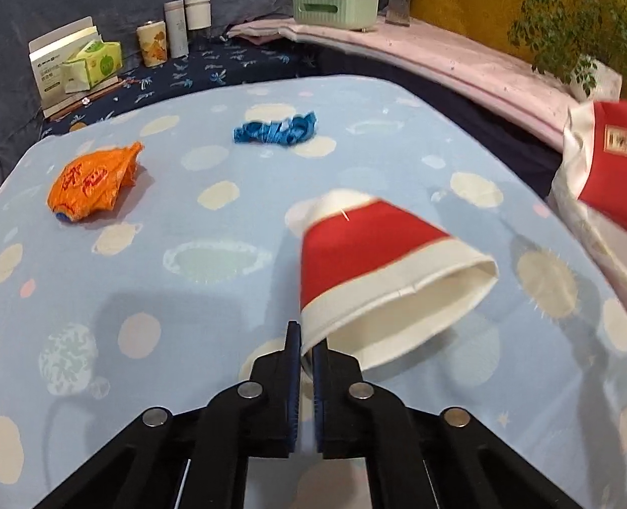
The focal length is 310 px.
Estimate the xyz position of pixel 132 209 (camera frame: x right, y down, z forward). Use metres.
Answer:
(-0.150, -0.037, 0.223)

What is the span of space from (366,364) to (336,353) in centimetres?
3.3

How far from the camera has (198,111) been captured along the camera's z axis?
0.346 metres

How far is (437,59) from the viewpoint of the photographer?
442mm

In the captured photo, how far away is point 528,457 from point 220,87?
0.746m

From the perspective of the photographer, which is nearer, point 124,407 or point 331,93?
point 124,407

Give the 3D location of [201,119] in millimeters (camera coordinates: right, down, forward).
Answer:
(-133, -162, 329)

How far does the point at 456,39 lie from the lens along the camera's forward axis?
2.599ft

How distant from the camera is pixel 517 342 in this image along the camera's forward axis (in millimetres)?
153

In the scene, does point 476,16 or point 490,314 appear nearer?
point 490,314

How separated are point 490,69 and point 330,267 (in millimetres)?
667

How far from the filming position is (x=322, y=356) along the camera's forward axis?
9.7 cm

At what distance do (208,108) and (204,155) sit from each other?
0.407 ft

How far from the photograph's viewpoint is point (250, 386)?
3.09 inches

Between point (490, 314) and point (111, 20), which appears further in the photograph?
point (111, 20)

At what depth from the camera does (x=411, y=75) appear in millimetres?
492

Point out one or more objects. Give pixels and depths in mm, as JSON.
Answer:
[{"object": "pale blue spotted tablecloth", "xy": [69, 305], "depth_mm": 161}, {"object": "scrunched blue scrap", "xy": [275, 132], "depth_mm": 282}, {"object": "red-and-white paper bowl", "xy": [381, 265], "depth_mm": 119}, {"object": "crumpled orange plastic wrapper", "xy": [96, 182], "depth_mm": 215}]

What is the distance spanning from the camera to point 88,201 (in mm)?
202
